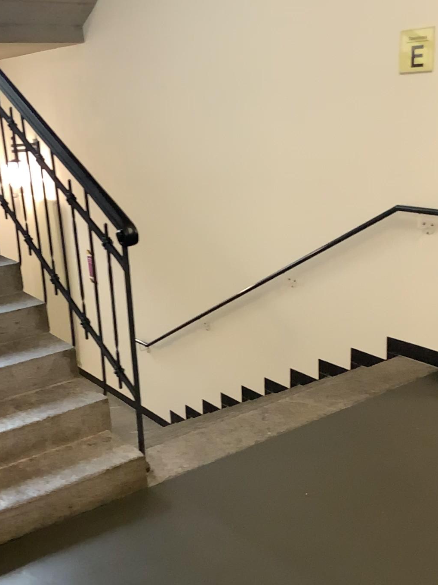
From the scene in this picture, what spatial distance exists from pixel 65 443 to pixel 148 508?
460 millimetres

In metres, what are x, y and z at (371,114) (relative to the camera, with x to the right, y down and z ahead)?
(0.87, -1.01, 3.95)

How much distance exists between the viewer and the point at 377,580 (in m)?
2.17

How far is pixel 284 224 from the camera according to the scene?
187 inches

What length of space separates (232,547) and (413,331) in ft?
6.83

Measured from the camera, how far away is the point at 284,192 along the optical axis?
15.4ft

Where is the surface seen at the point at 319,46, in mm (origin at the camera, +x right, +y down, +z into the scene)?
(606, -1470, 4169)

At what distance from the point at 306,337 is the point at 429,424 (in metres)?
1.59

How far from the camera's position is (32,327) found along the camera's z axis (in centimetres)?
330

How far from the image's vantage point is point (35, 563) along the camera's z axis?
2325 millimetres

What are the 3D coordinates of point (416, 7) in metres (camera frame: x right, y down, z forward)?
(1.01, -1.46, 3.57)

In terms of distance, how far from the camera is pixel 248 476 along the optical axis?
2841 millimetres

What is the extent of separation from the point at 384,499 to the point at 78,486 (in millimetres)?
1185

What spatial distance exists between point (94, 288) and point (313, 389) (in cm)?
134

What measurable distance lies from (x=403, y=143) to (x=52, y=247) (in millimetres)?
1977

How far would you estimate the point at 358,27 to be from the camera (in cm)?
391

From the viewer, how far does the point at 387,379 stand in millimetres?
3748

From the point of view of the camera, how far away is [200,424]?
326 centimetres
